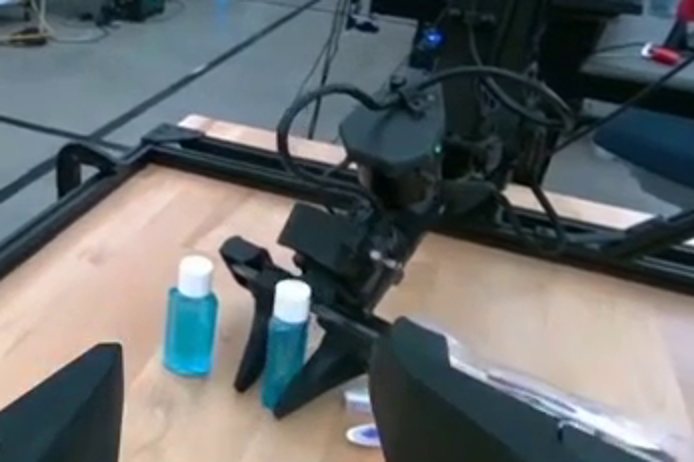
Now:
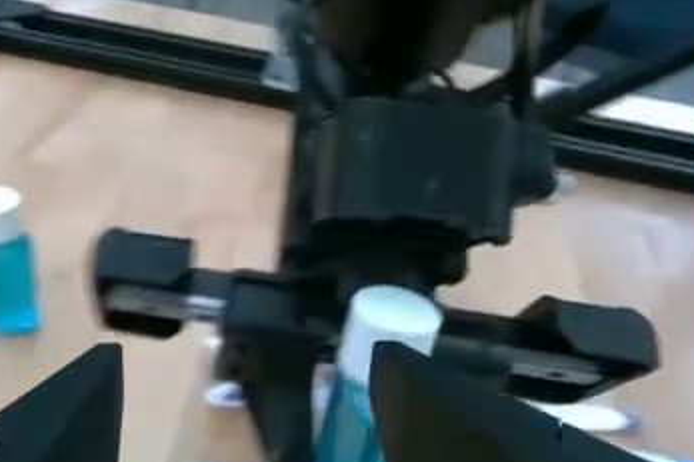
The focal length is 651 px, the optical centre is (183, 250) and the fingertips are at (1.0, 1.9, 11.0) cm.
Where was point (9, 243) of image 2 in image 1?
[201, 299]
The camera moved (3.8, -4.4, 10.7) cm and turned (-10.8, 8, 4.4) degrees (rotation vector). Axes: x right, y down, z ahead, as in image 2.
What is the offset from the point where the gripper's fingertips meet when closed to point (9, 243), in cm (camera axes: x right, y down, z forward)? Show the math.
Same point in image 1: (201, 299)
Lens distortion: small
Corrected for the turn = (201, 299) rotated by (10.8, -8, -4.4) degrees = (108, 178)
Disparity in x = 108 - 9 = 99 px
Pixels from centre = 108 - 183 = -75 px
Depth = (focal length * move right - pixels from centre * move ahead) / disparity = (651 * 3.8 - (-75) * 10.7) / 99 = (2473.8 - (-802.5)) / 99 = 3276.3 / 99 = 33.1 cm
Right of the camera = (x - centre x) * depth / focal length = (9 - 183) * 33.1 / 651 = -8.8 cm
Down from the camera = (y - centre y) * depth / focal length = (243 - 250) * 33.1 / 651 = -0.4 cm
From the fingertips = (right, down, depth) - fingertips = (-8.8, -0.4, 33.1) - (1.0, 1.9, 11.0) = (-9.8, -2.3, 22.1) cm
If I closed now, would that point be between the fingertips? no
